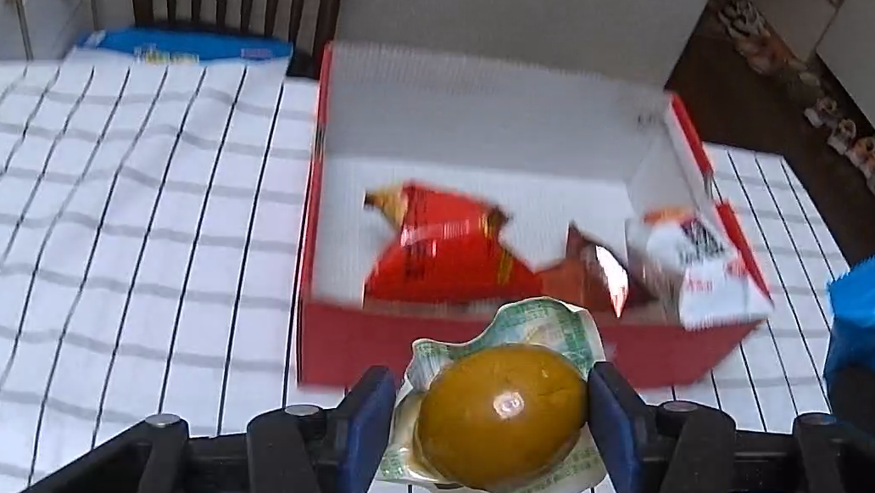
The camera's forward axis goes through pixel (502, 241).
The camera defines the axes x right, y up, z backward. What's the position of the white snack packet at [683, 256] relative to it in m?

(0.118, -0.018, -0.373)

x, y, z in m of the brown egg relative to the camera (x right, y up, z backward)?

(0.003, -0.038, -0.127)

